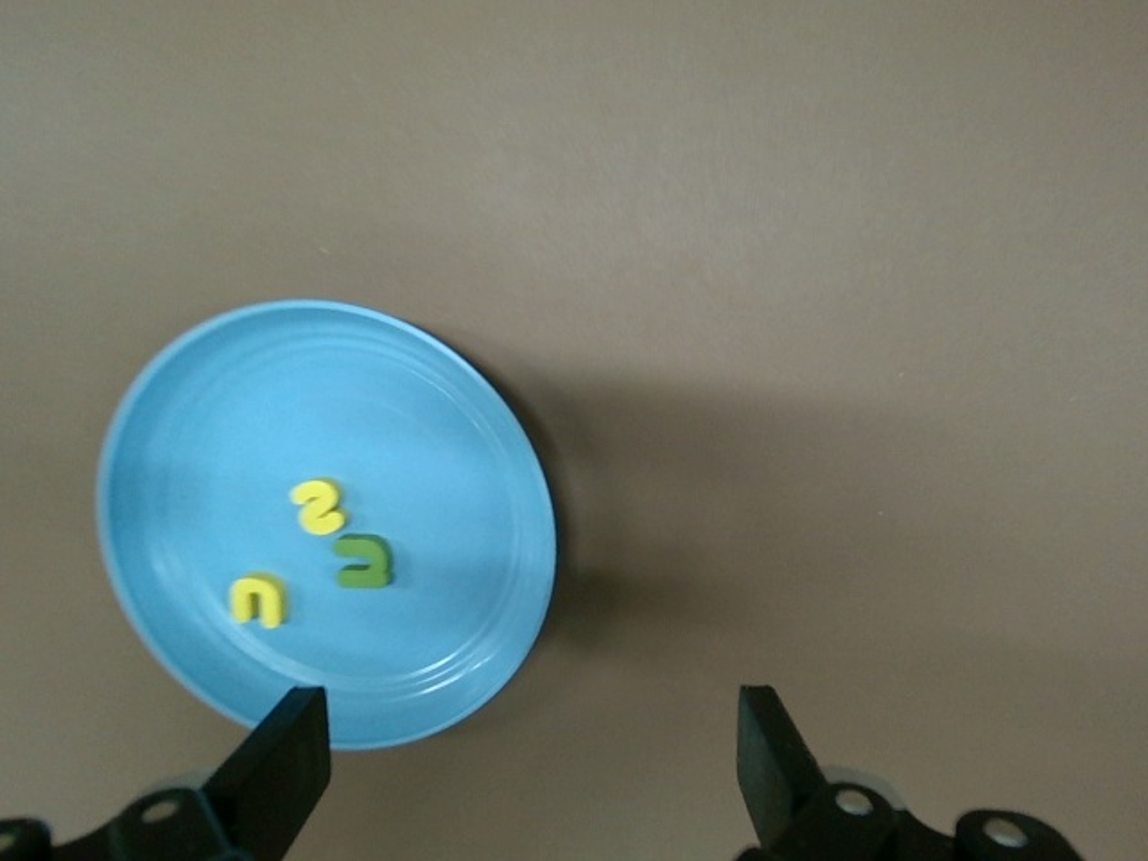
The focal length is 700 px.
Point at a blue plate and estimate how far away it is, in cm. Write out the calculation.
Location: (200, 451)
Edge pixels: (99, 525), (555, 525)
Size in pixels = 555 - 99 = 456 px
Real size ~ 19.5 cm
Depth = focal length * real size / size in pixels = 700 * 19.5 / 456 = 29.9 cm
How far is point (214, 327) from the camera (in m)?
0.277
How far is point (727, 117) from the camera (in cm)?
26.7
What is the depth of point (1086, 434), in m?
0.279
